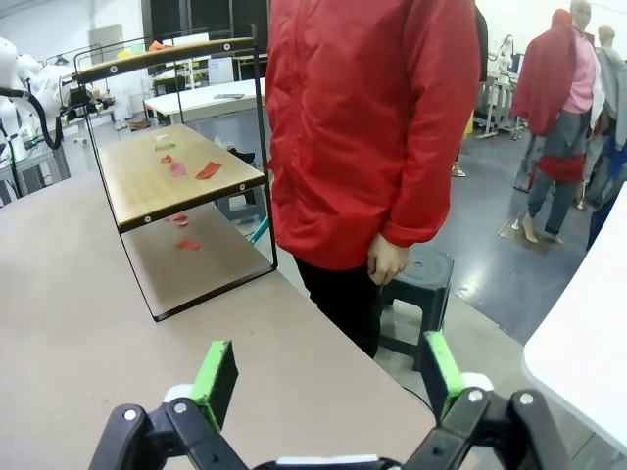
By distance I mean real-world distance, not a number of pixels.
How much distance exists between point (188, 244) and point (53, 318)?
284mm

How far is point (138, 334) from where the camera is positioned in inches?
17.42

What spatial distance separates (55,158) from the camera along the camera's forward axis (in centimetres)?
200.9

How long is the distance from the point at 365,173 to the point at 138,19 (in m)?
6.571

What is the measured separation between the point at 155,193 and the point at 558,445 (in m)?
0.475

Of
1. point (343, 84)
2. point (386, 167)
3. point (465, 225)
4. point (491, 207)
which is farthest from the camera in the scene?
point (491, 207)

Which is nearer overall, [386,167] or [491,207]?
[386,167]

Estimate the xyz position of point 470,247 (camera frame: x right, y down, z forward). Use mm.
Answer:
(998, 12, 2101)

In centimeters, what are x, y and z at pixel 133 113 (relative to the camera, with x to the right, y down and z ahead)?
(-321.3, -235.7, 541.5)

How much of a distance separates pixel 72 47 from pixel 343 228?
20.802 feet

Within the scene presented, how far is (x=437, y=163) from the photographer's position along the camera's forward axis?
0.545 m

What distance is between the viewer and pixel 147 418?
0.088 meters

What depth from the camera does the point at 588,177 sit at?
2316mm

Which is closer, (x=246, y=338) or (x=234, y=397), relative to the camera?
(x=234, y=397)

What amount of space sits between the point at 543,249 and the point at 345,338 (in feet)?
7.342

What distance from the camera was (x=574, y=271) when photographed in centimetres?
185.5

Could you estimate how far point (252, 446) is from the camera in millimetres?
320

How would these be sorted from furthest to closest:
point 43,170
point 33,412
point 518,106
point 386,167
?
point 43,170, point 518,106, point 386,167, point 33,412

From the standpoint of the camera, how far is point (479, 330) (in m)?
1.539

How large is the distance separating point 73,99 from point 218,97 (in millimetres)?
1127

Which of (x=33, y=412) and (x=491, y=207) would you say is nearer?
(x=33, y=412)

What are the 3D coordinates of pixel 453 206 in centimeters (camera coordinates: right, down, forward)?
(105.9, -30.0, 254.2)

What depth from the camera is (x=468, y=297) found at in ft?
5.677
